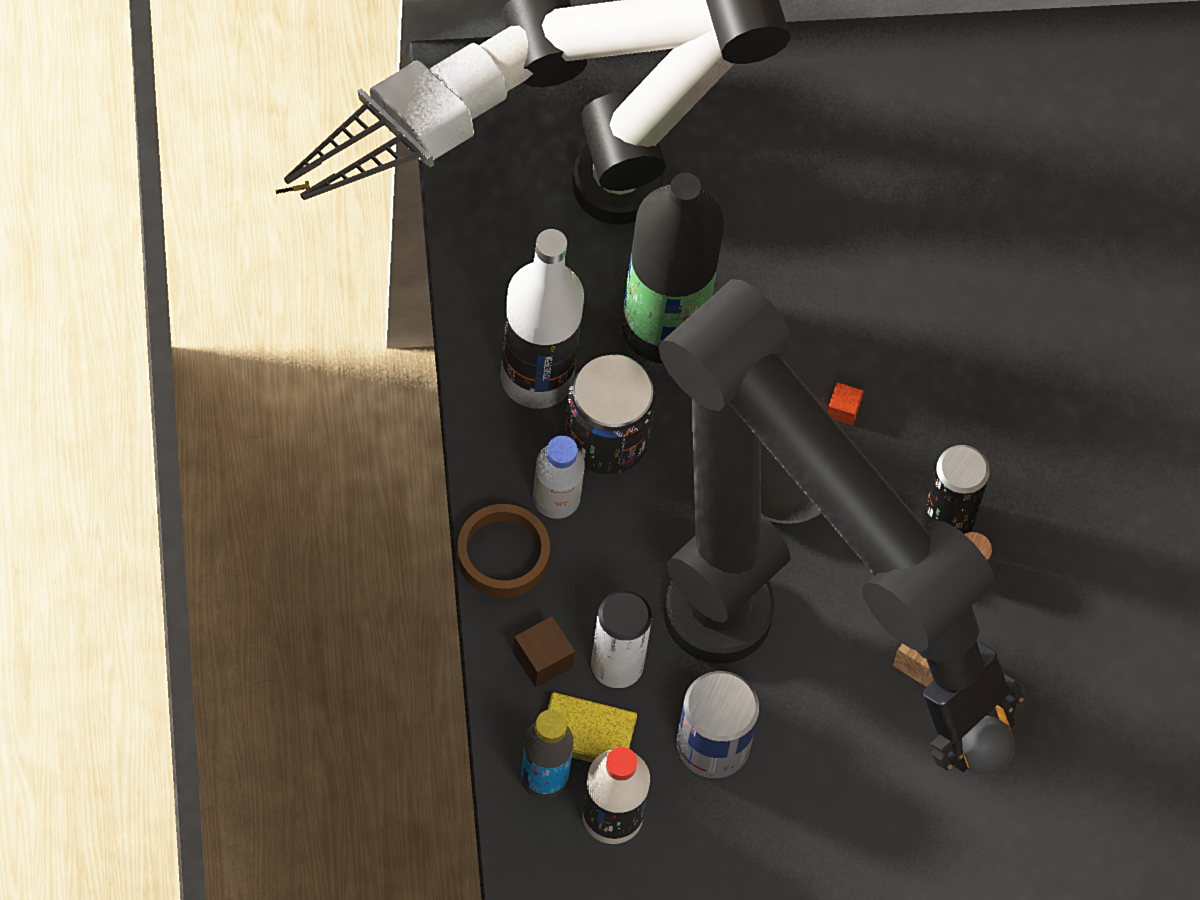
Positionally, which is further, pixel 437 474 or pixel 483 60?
pixel 437 474

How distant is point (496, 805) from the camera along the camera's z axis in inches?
197.95

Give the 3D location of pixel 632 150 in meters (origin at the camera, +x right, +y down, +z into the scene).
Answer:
(0.033, -0.306, 5.189)

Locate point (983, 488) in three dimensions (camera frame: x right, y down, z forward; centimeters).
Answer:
(38.3, 3.8, 507.0)

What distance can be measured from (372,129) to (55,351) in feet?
3.18

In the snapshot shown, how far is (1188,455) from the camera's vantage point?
5.23m

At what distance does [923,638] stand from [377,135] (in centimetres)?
173.3

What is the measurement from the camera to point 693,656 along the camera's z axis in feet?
16.73

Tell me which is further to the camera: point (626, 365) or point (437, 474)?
point (437, 474)

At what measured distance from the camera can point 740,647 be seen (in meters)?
5.08

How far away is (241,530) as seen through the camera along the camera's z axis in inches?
234.34

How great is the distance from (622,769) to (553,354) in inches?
18.06

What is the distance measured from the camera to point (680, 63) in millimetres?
5096

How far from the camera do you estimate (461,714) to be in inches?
231.17

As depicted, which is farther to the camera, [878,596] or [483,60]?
[483,60]

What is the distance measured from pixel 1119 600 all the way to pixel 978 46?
652 mm

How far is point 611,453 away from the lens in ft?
16.84
